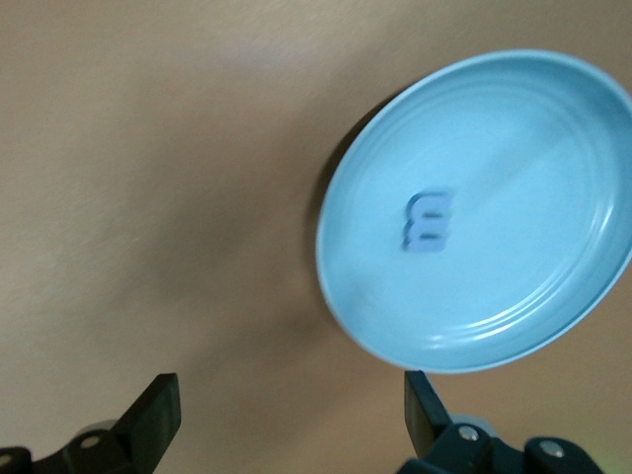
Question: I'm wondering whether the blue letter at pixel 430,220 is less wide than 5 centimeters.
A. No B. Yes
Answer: B

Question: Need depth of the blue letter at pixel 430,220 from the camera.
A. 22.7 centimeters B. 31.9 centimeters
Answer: A

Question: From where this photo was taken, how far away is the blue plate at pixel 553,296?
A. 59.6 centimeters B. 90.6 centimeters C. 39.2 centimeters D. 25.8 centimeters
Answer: D

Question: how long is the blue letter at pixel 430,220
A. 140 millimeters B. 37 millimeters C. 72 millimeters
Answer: B

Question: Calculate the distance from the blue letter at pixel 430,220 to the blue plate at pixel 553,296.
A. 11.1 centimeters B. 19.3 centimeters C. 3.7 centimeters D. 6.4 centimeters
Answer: A

